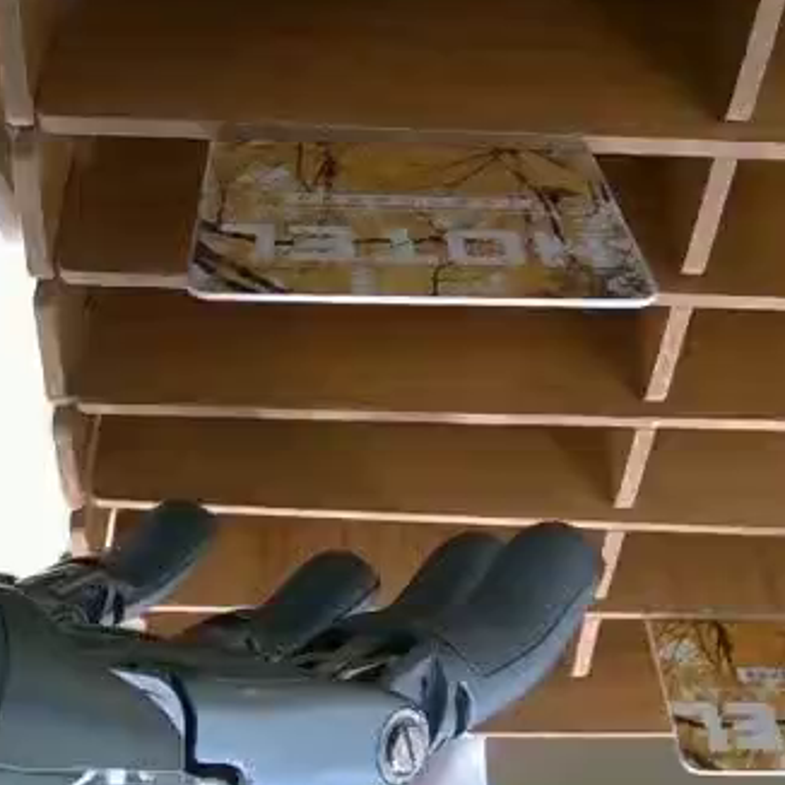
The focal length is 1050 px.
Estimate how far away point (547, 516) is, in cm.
19.6
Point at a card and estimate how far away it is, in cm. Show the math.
Location: (335, 222)
Edges: (202, 219), (628, 227)
Size in the image = sqrt((628 - 202)^2 + (227 - 219)^2) = 426 px
Real size ≈ 5.3 cm
Distance = focal length * real size / size in the image = 1050 * 5.3 / 426 = 13.1 cm
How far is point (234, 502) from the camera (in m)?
0.19
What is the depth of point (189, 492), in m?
0.19
